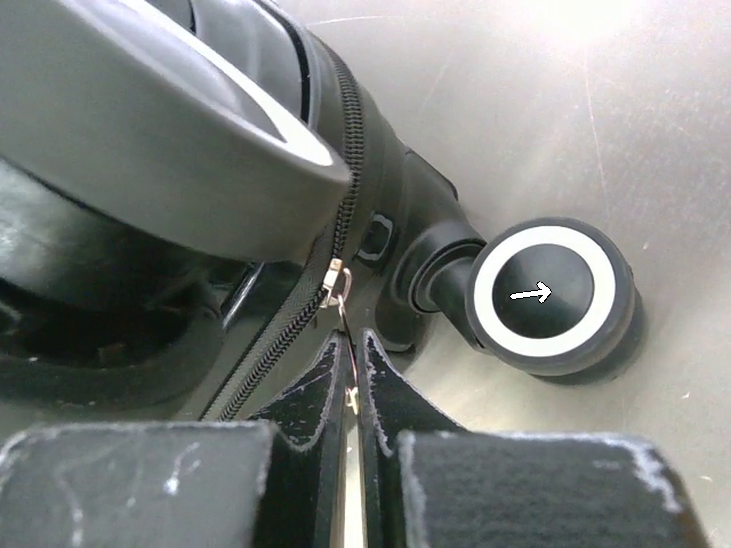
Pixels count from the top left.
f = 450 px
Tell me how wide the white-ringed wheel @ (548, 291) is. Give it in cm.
5.7 cm

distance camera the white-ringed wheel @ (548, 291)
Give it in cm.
16.2 cm

